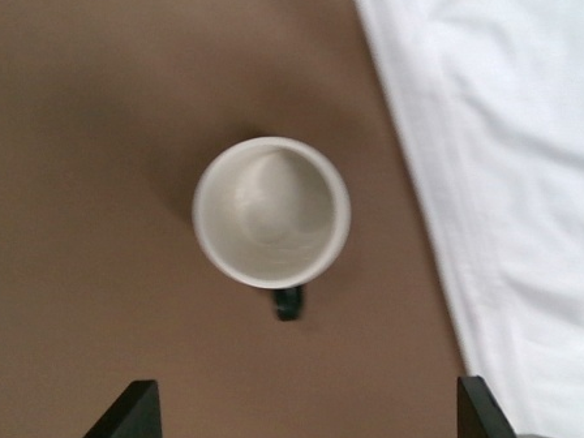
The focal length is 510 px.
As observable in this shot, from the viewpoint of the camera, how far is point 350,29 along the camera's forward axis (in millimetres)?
376

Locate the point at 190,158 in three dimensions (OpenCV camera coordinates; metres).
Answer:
(-0.077, -0.047, 0.396)

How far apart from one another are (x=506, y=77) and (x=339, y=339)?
0.797ft

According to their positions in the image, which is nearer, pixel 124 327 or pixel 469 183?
pixel 469 183

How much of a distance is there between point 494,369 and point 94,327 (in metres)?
0.318

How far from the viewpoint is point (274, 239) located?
0.392 m

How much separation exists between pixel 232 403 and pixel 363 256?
0.518 feet

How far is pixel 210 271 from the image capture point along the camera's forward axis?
40.3cm

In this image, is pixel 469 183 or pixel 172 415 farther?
pixel 172 415

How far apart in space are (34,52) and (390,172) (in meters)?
0.286

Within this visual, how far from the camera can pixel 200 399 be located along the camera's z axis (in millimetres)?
415

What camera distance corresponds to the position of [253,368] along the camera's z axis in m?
0.409

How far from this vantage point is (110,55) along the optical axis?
0.393 m

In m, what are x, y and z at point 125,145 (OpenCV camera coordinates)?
(-0.126, -0.057, 0.399)

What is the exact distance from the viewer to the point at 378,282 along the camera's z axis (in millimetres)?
395

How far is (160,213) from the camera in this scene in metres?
0.402

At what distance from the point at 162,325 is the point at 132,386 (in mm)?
271

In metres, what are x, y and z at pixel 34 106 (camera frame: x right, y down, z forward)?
(-0.196, -0.087, 0.403)

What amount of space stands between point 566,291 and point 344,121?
22.1 cm

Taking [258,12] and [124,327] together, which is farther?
[124,327]

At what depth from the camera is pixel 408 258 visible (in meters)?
0.391
